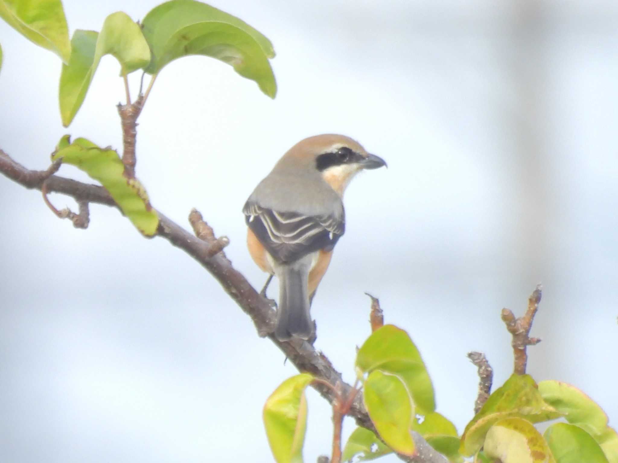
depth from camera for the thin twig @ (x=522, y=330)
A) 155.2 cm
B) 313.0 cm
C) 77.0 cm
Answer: C)
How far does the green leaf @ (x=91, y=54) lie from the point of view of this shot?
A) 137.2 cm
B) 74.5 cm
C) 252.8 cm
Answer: B)
